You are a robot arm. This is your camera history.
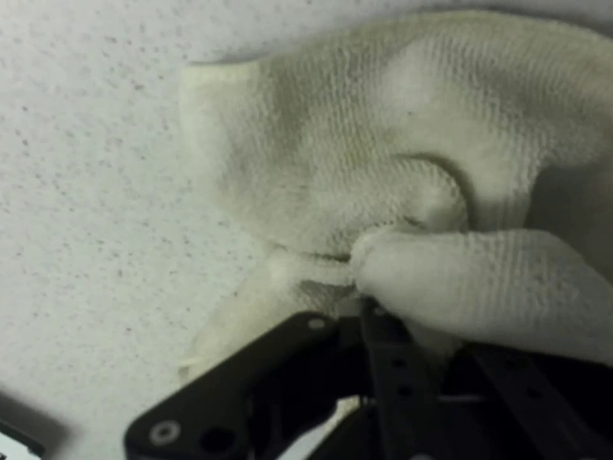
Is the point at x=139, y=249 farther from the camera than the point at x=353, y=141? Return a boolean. True
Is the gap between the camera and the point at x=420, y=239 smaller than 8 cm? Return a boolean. False
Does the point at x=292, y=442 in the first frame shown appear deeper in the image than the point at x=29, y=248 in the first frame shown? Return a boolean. False
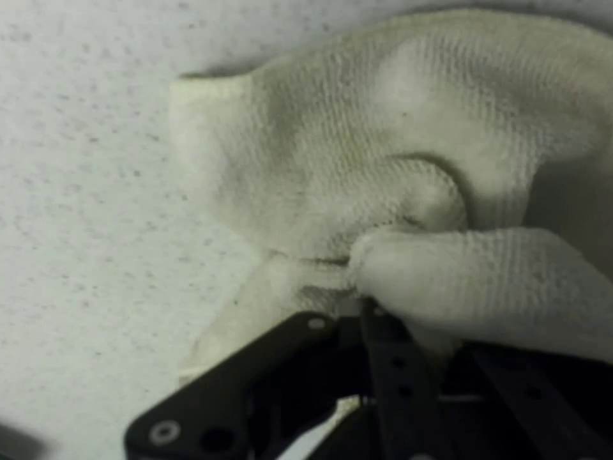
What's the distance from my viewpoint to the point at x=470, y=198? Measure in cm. 14.4 cm
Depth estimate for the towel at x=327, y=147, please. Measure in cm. 14.5 cm
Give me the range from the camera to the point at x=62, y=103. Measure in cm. 15.1 cm
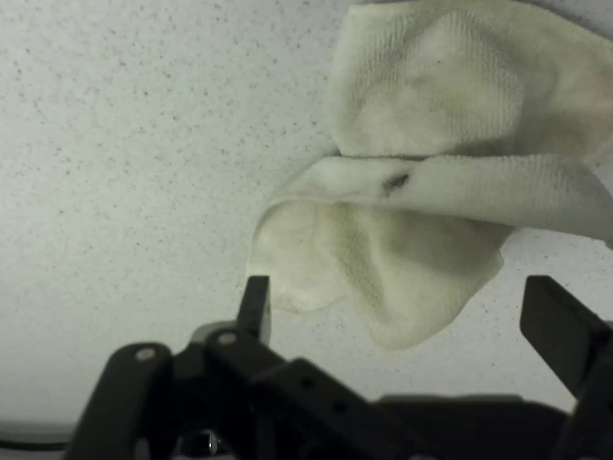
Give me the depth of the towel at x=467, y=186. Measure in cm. 22.5 cm
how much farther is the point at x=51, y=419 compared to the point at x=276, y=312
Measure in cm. 19.7 cm
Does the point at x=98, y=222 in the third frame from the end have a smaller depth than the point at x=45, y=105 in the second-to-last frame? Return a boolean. False
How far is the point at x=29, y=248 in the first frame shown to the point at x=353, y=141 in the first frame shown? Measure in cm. 15.2 cm
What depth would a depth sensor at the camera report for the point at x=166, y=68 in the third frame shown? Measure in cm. 23.1 cm
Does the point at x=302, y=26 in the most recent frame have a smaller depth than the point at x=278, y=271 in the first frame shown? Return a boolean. False
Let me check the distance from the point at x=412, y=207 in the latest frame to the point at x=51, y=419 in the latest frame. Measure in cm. 53.6 cm
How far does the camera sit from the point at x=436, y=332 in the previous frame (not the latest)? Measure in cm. 12.1 cm
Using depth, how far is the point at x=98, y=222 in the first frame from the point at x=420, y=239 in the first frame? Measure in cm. 13.0 cm
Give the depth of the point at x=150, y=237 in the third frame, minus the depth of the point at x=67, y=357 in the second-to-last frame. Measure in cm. 7.8 cm
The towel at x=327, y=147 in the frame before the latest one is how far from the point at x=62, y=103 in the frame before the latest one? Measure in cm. 8.6 cm
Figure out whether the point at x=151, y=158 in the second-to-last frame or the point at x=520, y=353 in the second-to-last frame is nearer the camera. The point at x=520, y=353 in the second-to-last frame
